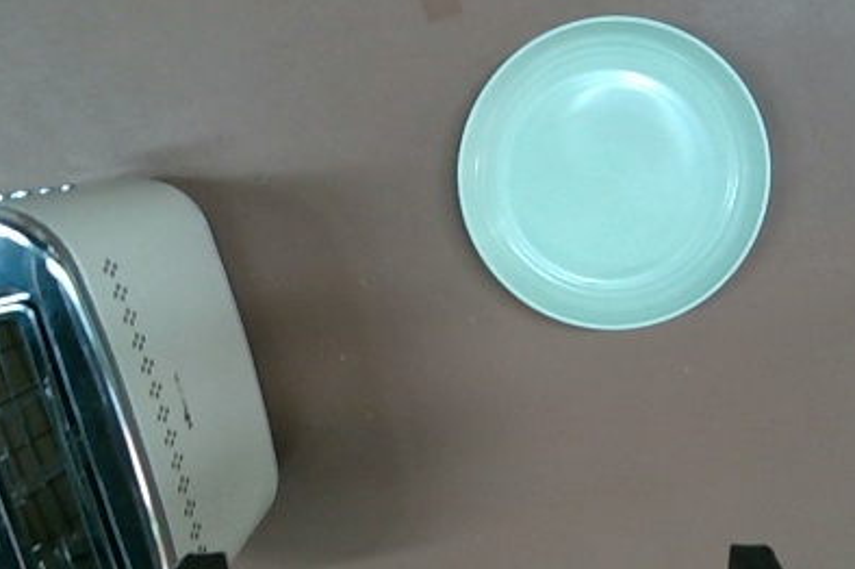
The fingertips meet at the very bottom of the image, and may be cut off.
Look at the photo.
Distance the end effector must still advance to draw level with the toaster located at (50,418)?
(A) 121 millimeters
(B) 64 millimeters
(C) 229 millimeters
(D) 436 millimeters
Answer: (C)
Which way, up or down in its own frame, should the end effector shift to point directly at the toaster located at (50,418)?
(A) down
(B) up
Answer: (A)
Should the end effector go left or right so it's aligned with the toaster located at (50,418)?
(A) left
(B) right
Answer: (A)
